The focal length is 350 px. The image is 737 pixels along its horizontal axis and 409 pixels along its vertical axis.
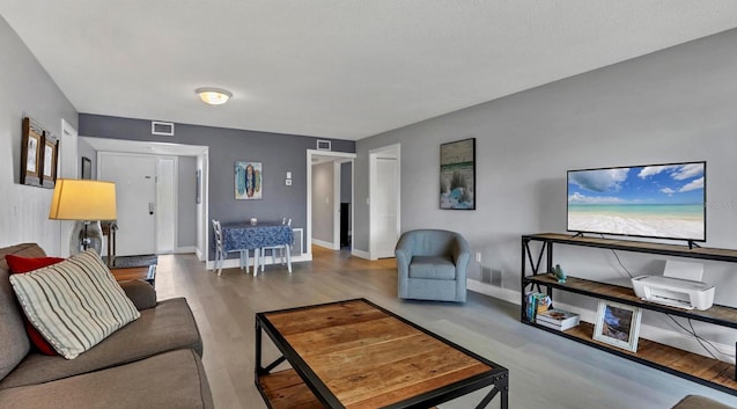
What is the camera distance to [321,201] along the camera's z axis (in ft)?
28.8

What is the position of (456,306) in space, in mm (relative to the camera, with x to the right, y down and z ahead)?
(934, 1084, 3729)

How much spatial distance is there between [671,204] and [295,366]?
2.79 metres

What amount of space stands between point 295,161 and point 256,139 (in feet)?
2.52

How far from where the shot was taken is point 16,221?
8.08 ft

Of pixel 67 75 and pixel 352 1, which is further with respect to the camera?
pixel 67 75

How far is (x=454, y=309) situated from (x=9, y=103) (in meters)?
3.93

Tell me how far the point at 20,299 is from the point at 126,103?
364 cm

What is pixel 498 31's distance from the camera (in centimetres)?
244

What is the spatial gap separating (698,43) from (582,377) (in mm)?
2530

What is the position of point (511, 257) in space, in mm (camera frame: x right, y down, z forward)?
(1597, 594, 3904)

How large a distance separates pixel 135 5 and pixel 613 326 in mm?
4001

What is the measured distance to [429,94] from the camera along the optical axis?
153 inches

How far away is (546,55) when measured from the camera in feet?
9.29

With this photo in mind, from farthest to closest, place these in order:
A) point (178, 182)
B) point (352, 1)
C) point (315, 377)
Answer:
point (178, 182)
point (352, 1)
point (315, 377)

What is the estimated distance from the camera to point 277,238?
5349 mm

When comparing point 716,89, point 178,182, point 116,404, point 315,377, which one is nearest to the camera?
point 116,404

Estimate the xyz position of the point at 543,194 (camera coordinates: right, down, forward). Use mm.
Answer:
(1789, -106, 3590)

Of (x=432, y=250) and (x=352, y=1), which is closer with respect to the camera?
(x=352, y=1)

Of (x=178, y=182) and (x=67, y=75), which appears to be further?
(x=178, y=182)

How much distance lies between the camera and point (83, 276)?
1741 mm

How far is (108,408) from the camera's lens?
1.10 m

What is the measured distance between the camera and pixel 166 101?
13.7ft
